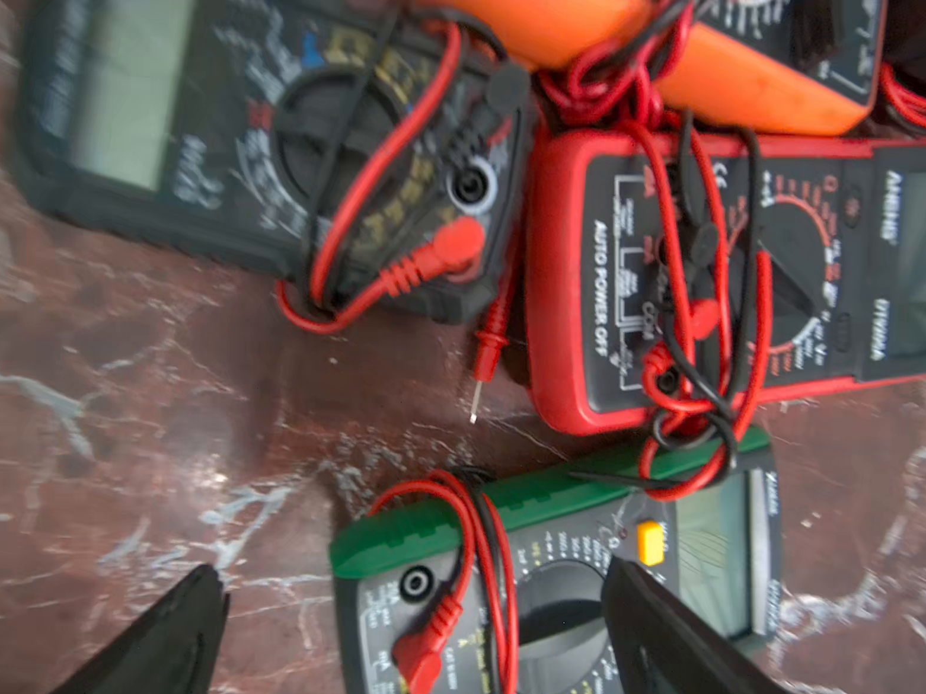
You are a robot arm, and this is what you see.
### Nearer to the end effector: the black green-edged multimeter at [706, 544] or the orange-cased multimeter at [777, 70]?
The black green-edged multimeter is closer.

### If I wanted my jaws lined up with the red-framed multimeter at [868, 213], how far would I slide sideways, in centimeters?
About 16.2 centimeters to the right.

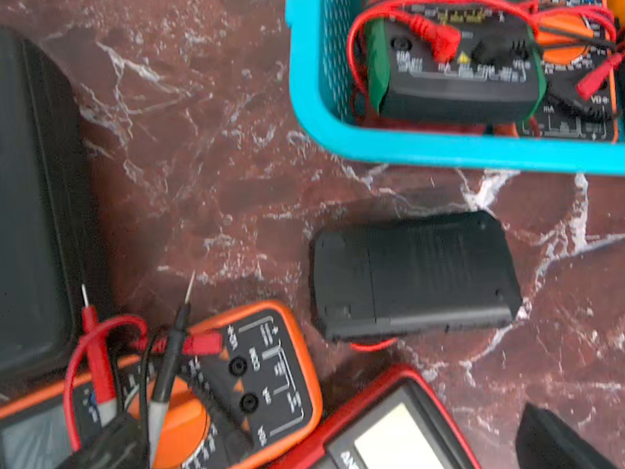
### If I wanted my jaws lined up with the orange-cased multimeter at [245, 402], how far would I slide sideways, in centimeters?
About 4.7 centimeters to the left.

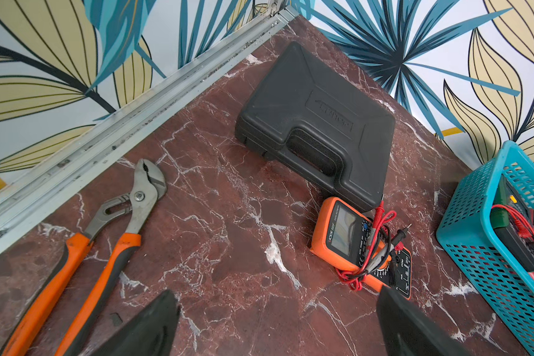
### If I wanted my jaws lined up with the black case at [311, 123], how far would I slide sideways, in centimeters?
About 4.7 centimeters to the right.

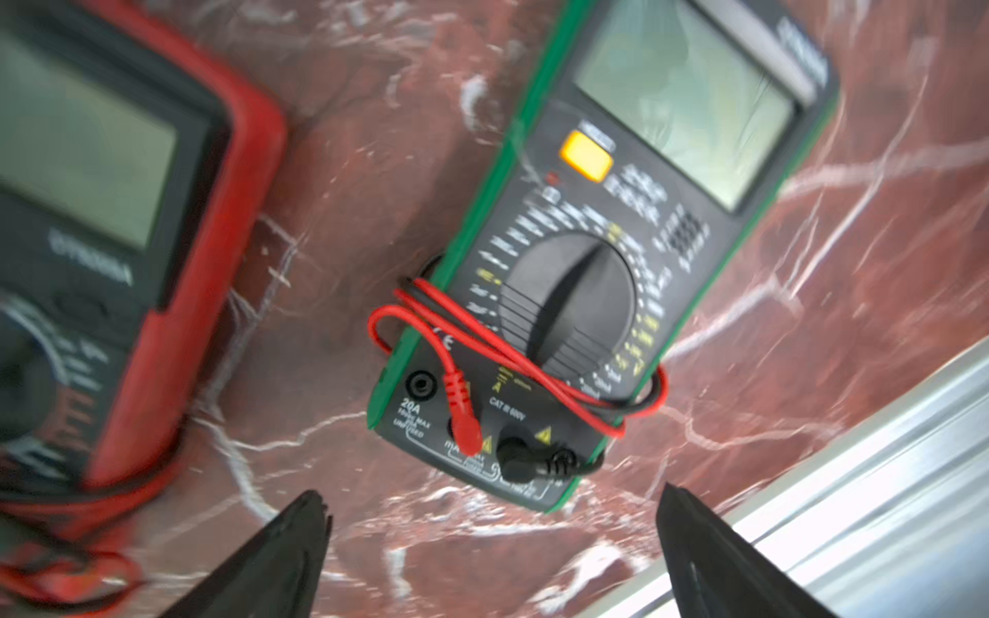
### If I wanted my jaws lined up with the black green-edged multimeter at [678, 106], how far would I slide sideways, in centimeters?
About 5.4 centimeters to the right.

